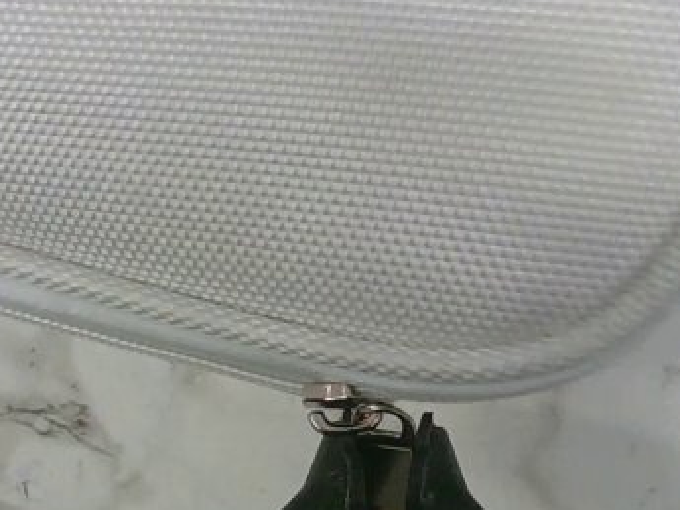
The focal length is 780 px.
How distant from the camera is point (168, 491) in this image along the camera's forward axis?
22.2 centimetres

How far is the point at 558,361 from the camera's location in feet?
0.33

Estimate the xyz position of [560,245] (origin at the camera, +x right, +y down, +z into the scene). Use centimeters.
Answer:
(2.9, -0.1, 10.1)

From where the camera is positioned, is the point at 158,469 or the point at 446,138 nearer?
the point at 446,138

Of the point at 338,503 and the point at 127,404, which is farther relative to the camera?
the point at 127,404

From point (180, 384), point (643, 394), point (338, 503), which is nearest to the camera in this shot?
point (338, 503)

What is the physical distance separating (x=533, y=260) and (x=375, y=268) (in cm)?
2.1

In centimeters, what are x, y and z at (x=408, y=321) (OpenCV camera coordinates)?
(1.0, 0.9, 10.6)

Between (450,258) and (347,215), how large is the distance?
1.6 centimetres

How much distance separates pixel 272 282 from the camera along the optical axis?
0.11 meters

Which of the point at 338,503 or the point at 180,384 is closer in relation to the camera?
the point at 338,503

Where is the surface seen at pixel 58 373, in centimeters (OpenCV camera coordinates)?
(-8.0, 3.4, 22.9)

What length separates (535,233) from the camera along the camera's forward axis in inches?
4.03

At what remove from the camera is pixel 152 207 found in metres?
0.12

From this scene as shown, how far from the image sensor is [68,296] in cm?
11.2

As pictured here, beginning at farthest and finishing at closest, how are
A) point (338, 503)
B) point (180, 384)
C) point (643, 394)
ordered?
point (180, 384)
point (643, 394)
point (338, 503)

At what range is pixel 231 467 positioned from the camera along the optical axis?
0.21 m

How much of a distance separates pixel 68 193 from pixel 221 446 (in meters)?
0.11

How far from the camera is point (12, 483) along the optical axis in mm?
238

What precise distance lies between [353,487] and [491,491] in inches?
3.78

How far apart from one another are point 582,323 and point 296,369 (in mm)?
39

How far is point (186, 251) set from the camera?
11.5cm

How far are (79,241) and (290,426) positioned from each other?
0.10 m
